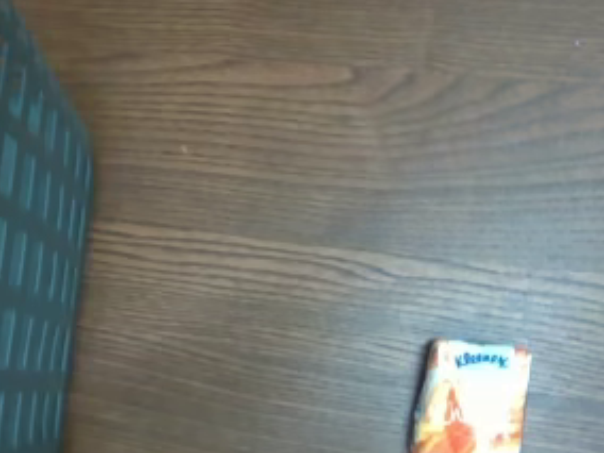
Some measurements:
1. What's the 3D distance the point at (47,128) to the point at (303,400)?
My estimate is 216 mm.
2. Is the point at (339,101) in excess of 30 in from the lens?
no
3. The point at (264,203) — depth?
448 mm from the camera.
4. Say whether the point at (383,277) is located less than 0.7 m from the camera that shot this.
yes
